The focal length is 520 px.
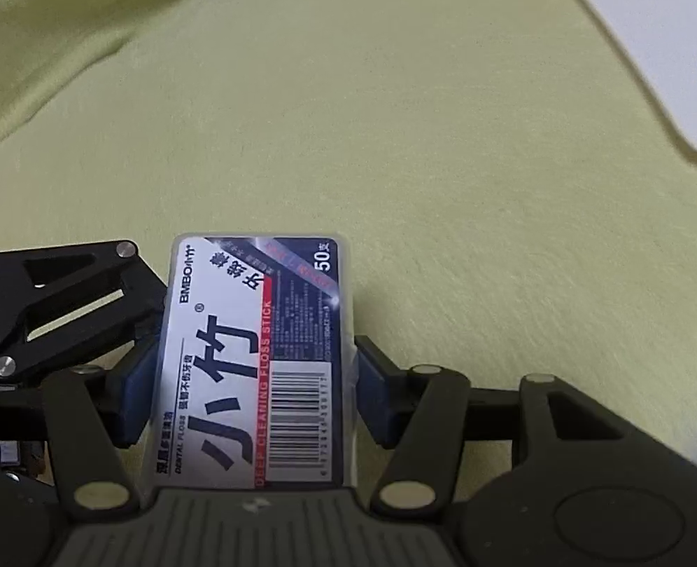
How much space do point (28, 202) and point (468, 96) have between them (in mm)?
416

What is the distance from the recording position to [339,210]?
0.976 ft

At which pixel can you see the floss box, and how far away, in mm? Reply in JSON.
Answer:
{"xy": [259, 366], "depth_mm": 118}

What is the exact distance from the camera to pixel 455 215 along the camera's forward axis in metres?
0.27

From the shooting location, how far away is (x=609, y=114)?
255 mm

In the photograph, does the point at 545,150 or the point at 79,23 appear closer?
the point at 545,150

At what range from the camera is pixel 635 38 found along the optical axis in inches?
10.41

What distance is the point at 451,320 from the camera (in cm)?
24.4

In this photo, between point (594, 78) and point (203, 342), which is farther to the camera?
point (594, 78)

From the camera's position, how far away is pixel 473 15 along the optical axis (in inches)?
13.18

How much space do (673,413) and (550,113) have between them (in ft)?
0.57

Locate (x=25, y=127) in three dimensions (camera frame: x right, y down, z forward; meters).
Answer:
(-0.391, -0.186, 0.525)

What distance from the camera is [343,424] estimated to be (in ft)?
0.37

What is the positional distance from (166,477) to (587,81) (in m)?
0.29

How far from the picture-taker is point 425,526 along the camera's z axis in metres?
0.06

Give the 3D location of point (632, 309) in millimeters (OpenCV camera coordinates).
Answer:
(132, 15, 215)

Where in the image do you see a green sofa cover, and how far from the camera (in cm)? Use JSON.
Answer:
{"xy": [336, 107], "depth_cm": 34.4}

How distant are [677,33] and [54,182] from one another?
53.8 centimetres

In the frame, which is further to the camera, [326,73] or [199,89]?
[199,89]
